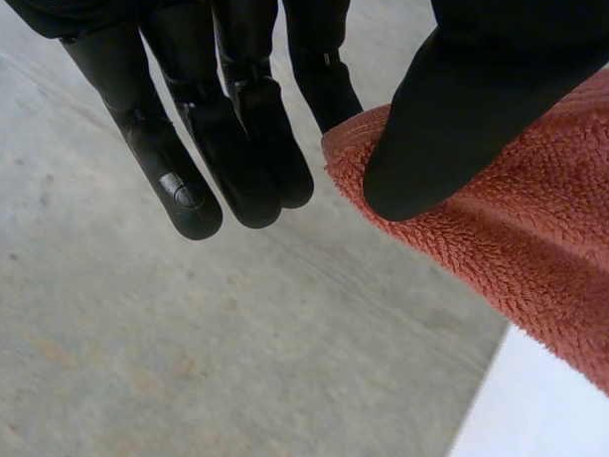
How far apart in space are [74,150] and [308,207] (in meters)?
0.43

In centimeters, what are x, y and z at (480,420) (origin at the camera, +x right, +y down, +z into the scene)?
(25.5, 27.9, 56.1)

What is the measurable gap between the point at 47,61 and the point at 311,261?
2.083 ft

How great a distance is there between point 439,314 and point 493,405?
153mm

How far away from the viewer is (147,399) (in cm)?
57.9

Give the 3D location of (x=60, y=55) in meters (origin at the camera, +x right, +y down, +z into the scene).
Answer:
(-0.473, -0.336, 0.747)

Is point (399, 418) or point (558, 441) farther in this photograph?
point (399, 418)

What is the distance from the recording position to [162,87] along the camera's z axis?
734 millimetres

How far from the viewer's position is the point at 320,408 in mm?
593

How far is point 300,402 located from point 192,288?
0.25 metres

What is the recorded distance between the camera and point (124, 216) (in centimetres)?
65.9

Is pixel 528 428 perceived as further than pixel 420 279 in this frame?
No

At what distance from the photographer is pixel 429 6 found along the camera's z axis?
84.1cm

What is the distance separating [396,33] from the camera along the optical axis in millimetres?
813

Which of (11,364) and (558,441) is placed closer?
(558,441)

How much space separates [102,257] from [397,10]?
764 mm

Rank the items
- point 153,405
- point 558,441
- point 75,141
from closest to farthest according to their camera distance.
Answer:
point 558,441 → point 153,405 → point 75,141

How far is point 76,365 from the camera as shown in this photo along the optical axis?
0.59m

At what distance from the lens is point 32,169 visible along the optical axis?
26.48 inches

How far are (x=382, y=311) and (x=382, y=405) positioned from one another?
145 mm

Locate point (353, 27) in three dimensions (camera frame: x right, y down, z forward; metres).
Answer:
(0.101, -0.418, 0.809)

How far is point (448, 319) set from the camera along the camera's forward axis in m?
0.65

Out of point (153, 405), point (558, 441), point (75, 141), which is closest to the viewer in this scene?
point (558, 441)
